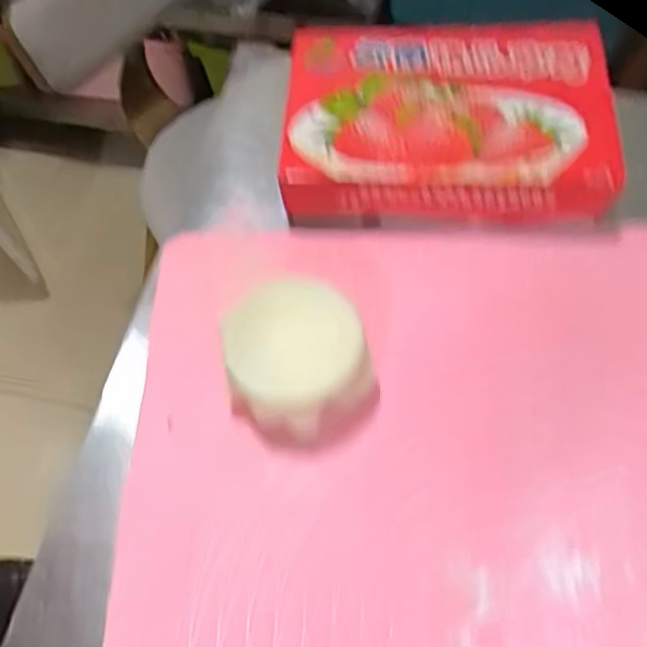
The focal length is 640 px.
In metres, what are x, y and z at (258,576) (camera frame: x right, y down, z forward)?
(-0.031, 0.120, 0.301)

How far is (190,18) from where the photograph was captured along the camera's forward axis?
3.734ft

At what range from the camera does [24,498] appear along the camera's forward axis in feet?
4.154

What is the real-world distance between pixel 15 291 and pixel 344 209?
1222 millimetres

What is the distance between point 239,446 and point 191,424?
1.20 inches

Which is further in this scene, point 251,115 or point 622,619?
point 251,115

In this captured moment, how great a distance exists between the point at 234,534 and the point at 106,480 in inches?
2.83

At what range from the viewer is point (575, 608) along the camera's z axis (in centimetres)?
29.2

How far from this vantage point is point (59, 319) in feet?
4.601

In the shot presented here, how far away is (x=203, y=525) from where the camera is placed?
12.24 inches

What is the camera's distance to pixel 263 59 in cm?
49.0

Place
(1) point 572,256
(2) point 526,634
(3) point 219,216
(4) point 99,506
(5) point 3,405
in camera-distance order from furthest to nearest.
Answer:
(5) point 3,405
(3) point 219,216
(1) point 572,256
(4) point 99,506
(2) point 526,634

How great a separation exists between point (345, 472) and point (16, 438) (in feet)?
3.734

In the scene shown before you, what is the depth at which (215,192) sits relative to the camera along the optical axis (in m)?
0.413

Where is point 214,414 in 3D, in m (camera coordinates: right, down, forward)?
(-0.059, 0.049, 0.343)

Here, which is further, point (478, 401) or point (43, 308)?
point (43, 308)

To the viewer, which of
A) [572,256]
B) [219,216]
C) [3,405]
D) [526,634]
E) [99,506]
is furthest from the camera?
[3,405]

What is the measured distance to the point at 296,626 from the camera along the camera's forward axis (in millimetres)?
292

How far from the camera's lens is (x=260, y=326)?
12.76 inches

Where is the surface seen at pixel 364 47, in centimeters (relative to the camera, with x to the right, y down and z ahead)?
(2.7, -18.2, 42.2)

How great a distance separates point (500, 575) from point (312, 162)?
0.241m

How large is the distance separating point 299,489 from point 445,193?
7.38 inches
